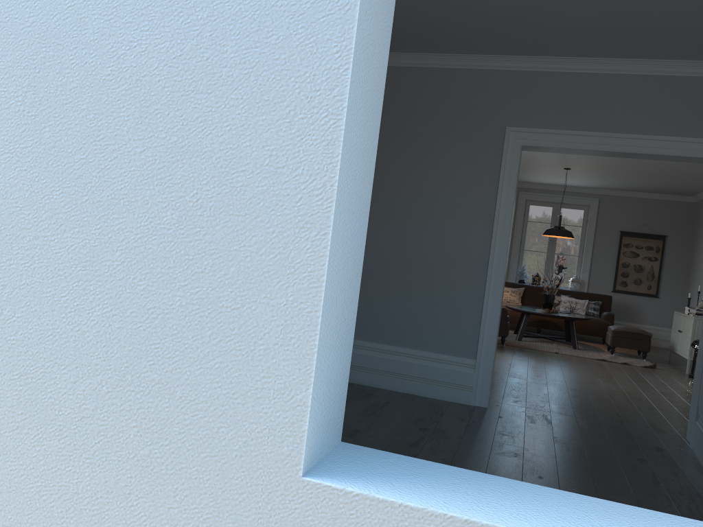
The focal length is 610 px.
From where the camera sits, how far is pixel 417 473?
3.32 feet

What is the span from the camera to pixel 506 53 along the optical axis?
184 inches

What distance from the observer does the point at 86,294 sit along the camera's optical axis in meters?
1.05

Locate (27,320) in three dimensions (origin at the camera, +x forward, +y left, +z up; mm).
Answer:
(1088, 580, -108)

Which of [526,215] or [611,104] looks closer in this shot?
[611,104]

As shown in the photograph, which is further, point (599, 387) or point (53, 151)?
point (599, 387)

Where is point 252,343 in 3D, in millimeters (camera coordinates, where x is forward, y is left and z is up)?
(961, 157, -133)

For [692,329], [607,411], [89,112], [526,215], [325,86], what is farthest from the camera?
[526,215]

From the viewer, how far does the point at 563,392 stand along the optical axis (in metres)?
5.74

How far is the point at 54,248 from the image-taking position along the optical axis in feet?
3.52

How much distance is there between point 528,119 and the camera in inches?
186

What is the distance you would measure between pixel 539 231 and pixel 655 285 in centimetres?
222

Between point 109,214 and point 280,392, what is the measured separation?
0.43 metres

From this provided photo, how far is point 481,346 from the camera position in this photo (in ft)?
15.6

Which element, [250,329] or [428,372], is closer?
[250,329]

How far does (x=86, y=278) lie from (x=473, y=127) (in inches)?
165

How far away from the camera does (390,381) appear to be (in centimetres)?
497

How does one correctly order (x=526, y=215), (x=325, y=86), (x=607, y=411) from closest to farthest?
(x=325, y=86) → (x=607, y=411) → (x=526, y=215)

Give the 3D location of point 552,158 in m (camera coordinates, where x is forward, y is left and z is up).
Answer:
(8.82, -2.91, 1.46)

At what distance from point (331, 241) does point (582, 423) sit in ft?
14.1

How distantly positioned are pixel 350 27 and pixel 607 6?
10.9 feet

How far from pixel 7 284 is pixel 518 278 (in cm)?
1114

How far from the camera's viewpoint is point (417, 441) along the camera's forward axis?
369 centimetres
